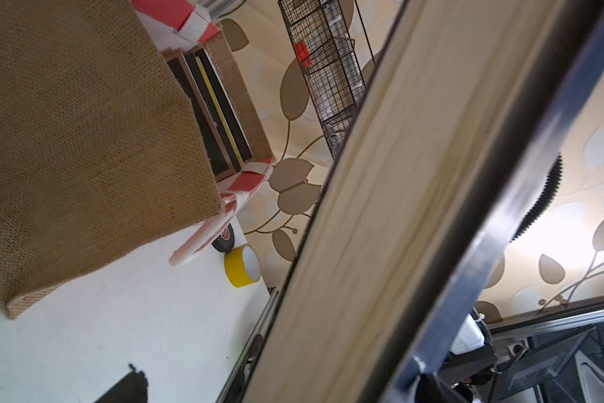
[INFO] the yellow tape roll distance from viewpoint: 612 mm
[INFO] the yellow tape roll width estimate: 83 mm
